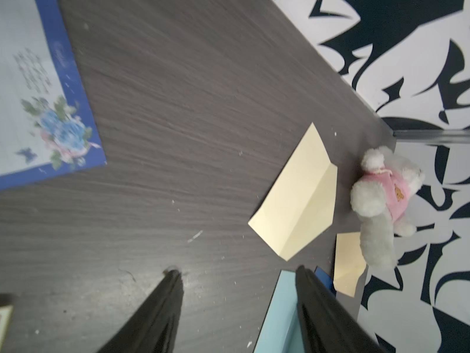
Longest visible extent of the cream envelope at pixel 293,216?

about 219 mm

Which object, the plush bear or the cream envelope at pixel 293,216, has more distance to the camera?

the plush bear

